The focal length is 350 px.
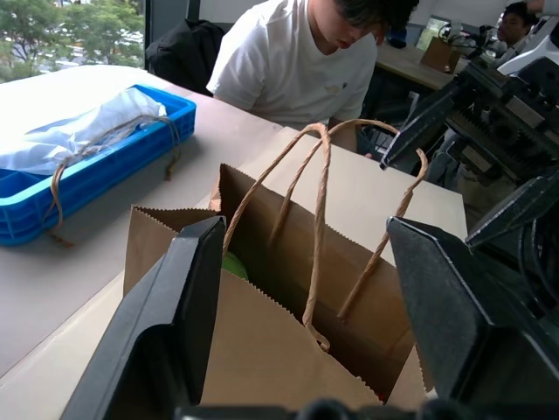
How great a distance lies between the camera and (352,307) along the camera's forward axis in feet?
0.893

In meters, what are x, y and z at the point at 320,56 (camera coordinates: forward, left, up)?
(0.854, -0.102, 0.391)

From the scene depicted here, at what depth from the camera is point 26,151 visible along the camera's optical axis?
342 millimetres

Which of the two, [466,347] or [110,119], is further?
[110,119]

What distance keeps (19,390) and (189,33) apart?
866 mm

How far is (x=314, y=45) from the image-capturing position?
0.836 meters

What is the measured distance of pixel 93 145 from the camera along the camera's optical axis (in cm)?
40.9

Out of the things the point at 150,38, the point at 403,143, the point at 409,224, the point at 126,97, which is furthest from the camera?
the point at 150,38

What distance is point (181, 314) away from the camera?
0.206 feet

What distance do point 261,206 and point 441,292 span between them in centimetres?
23.2

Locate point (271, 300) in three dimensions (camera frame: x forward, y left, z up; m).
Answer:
(0.182, 0.004, -0.047)

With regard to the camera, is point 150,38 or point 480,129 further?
point 150,38

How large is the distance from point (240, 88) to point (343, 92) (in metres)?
0.292

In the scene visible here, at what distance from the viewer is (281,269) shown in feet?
1.016

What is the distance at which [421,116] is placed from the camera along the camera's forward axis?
18.9 cm

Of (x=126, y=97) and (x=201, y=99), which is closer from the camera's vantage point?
(x=126, y=97)

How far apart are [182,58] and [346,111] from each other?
47.5cm

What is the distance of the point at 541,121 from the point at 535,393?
0.567 feet

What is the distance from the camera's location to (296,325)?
0.178 metres

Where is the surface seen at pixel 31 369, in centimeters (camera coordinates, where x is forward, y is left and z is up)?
(26.0, 19.0, -12.1)

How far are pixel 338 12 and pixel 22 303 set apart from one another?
0.755 metres

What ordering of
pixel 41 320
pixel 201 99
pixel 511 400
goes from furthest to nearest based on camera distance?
pixel 201 99
pixel 41 320
pixel 511 400

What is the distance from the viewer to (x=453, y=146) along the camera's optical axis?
212 mm
